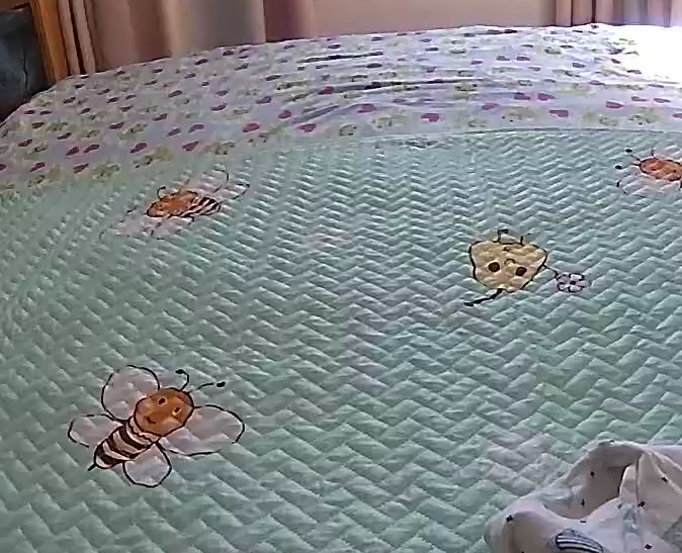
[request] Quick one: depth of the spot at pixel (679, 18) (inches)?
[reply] 87.1
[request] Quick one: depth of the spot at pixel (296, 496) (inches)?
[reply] 17.5
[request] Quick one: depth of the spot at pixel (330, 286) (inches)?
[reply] 26.3
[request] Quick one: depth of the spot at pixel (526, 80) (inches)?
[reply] 48.0
